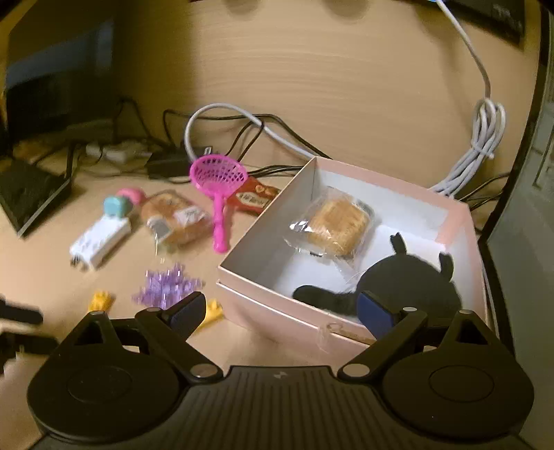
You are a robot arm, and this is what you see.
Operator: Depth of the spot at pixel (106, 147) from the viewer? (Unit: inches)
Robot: Roughly 17.8 inches.
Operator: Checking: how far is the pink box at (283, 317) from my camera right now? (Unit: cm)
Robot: Maybe 17.1 centimeters.
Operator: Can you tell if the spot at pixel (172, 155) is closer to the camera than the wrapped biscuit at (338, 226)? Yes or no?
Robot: no
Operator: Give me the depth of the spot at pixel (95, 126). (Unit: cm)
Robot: It's roughly 30.5 centimeters from the lens.
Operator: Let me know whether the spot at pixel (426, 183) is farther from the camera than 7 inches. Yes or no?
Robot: yes
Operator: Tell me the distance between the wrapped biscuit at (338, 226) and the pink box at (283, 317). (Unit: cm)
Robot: It comes to 12.3 centimeters.
